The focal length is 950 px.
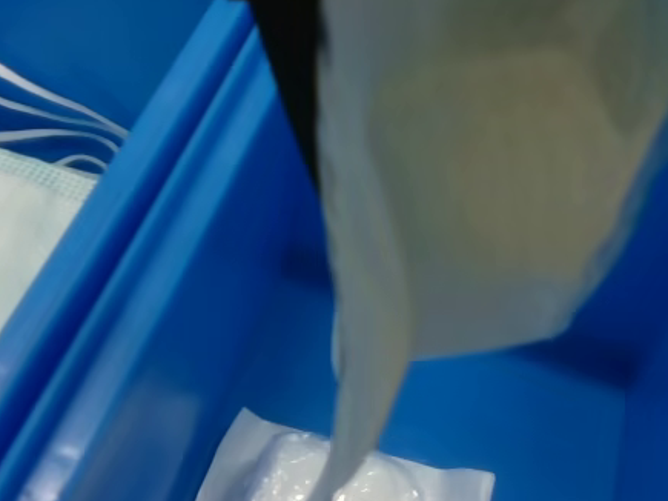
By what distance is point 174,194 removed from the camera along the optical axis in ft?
0.659

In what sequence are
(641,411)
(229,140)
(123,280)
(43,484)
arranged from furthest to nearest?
(641,411), (229,140), (123,280), (43,484)

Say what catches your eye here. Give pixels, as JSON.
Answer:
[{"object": "cotton packet", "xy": [502, 129]}]

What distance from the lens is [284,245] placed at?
32.5 cm

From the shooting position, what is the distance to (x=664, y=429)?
0.273 m

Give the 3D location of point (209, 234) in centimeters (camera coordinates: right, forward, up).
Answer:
(-2.7, 20.5, 0.3)

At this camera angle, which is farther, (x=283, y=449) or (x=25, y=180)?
(x=25, y=180)

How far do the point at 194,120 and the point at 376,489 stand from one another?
11.7 centimetres

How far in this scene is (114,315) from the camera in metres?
0.186

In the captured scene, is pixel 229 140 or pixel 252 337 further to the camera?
pixel 252 337

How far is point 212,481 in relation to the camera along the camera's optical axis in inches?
10.89

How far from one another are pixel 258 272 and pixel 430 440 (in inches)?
3.08

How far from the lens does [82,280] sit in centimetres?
18.7

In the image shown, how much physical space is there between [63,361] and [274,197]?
0.106 m

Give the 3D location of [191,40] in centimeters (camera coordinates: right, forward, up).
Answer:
(-3.3, 22.5, 4.9)

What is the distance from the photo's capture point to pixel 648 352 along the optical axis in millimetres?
313

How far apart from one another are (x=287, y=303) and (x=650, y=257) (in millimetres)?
122

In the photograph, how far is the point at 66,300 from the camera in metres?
0.183
